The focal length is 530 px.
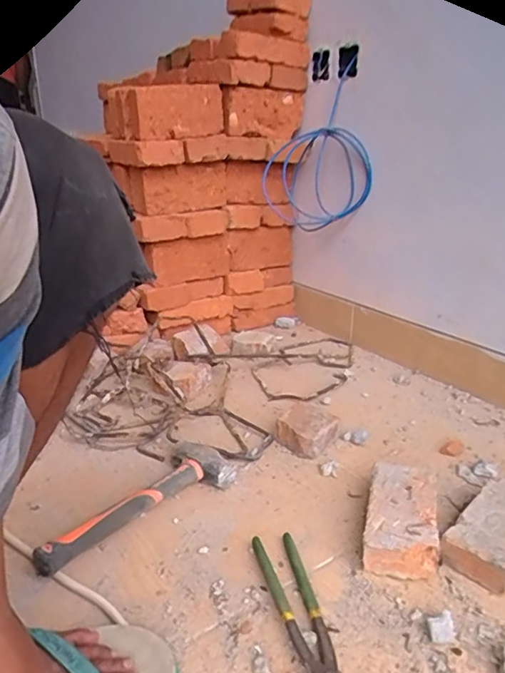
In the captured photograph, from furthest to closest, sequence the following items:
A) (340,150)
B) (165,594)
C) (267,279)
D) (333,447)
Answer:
(267,279) > (340,150) > (333,447) > (165,594)

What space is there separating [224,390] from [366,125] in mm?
571

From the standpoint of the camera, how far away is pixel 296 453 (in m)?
0.824

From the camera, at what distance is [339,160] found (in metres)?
1.052

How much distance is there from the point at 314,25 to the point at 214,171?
1.083 ft

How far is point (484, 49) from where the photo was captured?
0.582 metres

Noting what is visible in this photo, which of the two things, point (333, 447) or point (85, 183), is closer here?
point (85, 183)

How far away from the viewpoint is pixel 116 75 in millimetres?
1507

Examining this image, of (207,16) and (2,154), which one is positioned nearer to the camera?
(2,154)

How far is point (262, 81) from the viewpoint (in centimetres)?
102.8

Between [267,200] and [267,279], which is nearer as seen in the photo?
[267,200]

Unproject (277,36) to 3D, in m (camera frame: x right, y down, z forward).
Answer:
(0.047, -0.554, 0.983)

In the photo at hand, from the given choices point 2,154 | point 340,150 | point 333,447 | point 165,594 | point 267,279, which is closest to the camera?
point 2,154

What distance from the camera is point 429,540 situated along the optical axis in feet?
1.965

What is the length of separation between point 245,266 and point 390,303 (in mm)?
338

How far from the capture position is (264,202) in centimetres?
115.4

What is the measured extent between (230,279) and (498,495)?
2.397ft

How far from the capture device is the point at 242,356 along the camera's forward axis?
113.0 centimetres

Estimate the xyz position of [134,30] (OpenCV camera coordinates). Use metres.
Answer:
(-0.318, -0.824, 1.435)

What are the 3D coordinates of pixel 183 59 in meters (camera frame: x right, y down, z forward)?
(-0.145, -0.586, 1.127)

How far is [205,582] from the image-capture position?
23.65 inches

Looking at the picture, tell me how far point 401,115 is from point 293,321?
551 mm

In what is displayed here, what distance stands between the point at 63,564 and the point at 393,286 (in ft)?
2.680
